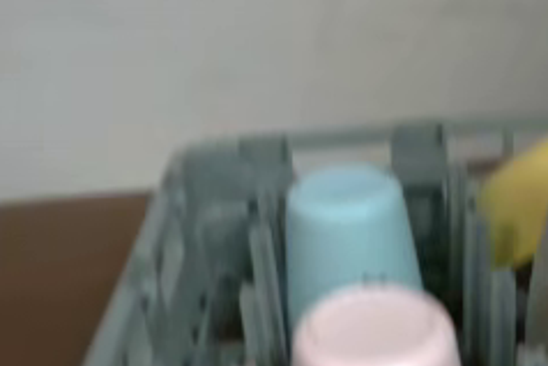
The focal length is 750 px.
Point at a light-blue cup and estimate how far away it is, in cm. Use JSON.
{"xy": [351, 242], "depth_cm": 34.8}
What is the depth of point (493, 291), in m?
0.321
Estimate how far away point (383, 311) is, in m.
0.269
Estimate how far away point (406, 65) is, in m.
0.607
